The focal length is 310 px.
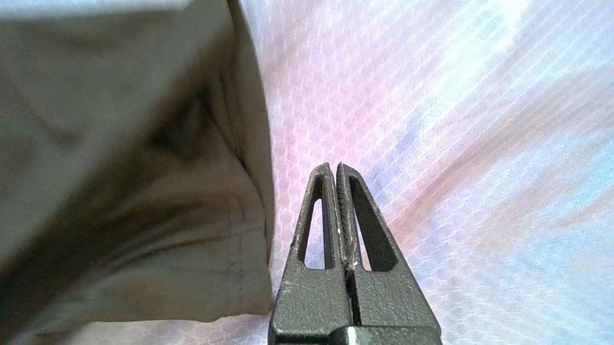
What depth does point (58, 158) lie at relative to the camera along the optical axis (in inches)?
5.57

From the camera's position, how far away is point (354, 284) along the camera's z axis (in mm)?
76

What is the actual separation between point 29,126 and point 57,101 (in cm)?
1.7

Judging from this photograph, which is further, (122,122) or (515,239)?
(515,239)

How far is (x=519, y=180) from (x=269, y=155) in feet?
0.53

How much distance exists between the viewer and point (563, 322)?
196 millimetres

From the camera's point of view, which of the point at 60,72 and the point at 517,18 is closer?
the point at 60,72

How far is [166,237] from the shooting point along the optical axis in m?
0.15

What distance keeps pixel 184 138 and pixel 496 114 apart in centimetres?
19.0

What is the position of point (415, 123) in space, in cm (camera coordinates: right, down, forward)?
(6.5, -3.1, 18.9)

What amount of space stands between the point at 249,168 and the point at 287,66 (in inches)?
2.78

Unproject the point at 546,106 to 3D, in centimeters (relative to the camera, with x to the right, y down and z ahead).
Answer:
(16.0, -4.5, 20.5)

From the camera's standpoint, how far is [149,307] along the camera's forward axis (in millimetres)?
143

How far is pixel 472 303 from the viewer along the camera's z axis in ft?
0.62

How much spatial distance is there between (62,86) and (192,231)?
92mm

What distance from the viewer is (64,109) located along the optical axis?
14.4 cm

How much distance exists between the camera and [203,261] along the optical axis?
0.15 meters

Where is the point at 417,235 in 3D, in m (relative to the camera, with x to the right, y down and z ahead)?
(0.066, 0.038, 0.188)

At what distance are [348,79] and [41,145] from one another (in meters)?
0.16

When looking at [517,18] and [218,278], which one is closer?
[218,278]

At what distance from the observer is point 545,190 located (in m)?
0.20
